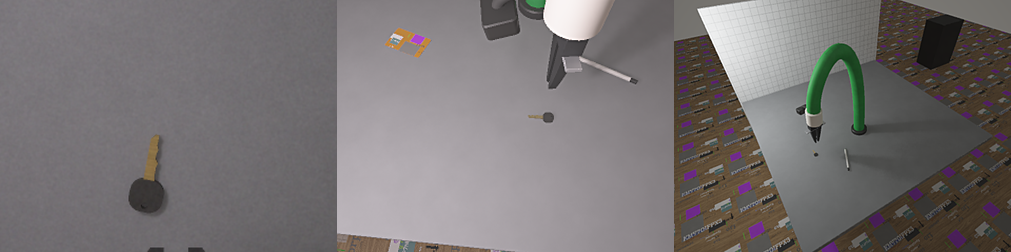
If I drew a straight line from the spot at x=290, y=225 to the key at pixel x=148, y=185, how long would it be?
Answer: About 9.1cm apart.
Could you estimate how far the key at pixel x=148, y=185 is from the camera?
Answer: Approximately 23.2cm.
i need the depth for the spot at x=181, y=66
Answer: Close to 22.4cm.
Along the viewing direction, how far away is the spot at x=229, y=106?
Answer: The spot at x=229, y=106 sits about 22.7cm away.
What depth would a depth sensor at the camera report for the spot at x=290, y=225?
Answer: 23.8cm or so.
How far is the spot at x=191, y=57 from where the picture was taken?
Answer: 22.3cm, roughly.
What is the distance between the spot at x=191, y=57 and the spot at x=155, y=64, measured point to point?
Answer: roughly 2.0cm
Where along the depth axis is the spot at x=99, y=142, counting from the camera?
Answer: About 23.3cm from the camera.
